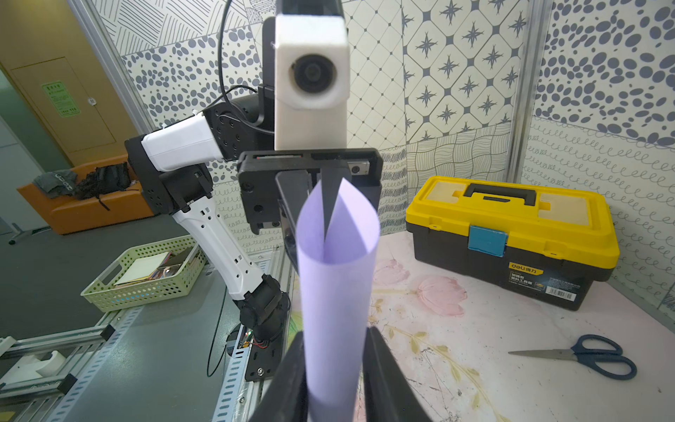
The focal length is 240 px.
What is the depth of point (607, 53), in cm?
46.5
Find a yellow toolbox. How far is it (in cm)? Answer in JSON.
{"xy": [512, 225], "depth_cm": 45.7}
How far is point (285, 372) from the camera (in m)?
0.070
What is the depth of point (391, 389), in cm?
6.5
